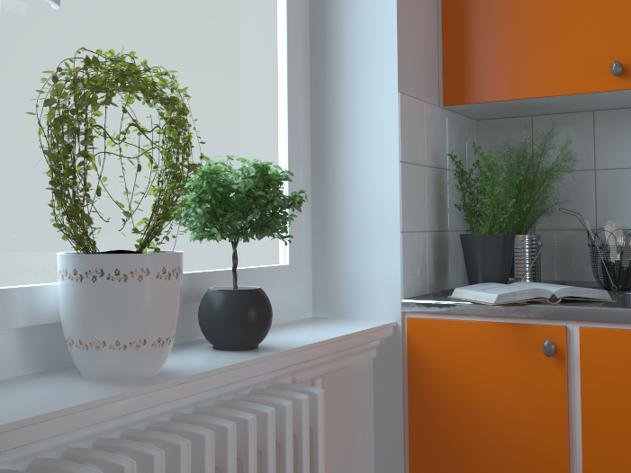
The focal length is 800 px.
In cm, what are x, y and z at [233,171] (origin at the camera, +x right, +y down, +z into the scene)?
(-17, -14, 165)

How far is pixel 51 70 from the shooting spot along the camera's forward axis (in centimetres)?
138

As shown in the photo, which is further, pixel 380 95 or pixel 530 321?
pixel 380 95

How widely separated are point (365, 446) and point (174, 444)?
0.98 metres

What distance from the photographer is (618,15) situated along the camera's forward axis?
7.10 ft

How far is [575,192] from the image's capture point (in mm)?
2573

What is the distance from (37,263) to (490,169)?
4.44ft

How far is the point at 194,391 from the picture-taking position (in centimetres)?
138

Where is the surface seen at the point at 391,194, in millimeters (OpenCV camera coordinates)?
(200, -112, 2142)

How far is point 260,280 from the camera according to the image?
6.47 feet

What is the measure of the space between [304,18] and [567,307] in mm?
1040

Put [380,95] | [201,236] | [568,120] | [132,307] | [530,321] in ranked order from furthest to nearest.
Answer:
1. [568,120]
2. [380,95]
3. [530,321]
4. [201,236]
5. [132,307]

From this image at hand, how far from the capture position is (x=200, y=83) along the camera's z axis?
1.77 m

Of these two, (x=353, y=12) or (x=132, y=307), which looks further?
(x=353, y=12)

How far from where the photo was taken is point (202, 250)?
5.84 ft

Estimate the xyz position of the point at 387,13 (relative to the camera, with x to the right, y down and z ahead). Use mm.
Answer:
(193, -602, 2139)

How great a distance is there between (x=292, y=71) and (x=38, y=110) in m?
0.90

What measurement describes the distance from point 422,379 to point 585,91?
2.93ft

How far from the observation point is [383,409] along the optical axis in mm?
2162

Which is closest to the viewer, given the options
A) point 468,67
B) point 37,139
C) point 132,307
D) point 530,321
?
point 132,307

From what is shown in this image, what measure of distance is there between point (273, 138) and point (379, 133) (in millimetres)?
302

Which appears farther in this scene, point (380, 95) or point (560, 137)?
point (560, 137)

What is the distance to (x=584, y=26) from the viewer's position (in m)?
2.21
